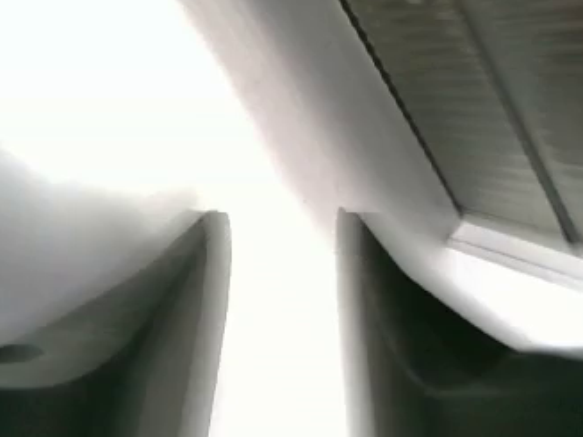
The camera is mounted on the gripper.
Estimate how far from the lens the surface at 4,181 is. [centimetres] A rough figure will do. 18
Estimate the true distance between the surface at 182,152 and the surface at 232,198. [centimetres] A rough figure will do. 2
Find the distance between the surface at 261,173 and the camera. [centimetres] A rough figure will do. 21
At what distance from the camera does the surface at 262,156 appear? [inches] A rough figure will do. 8
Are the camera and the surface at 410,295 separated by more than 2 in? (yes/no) yes
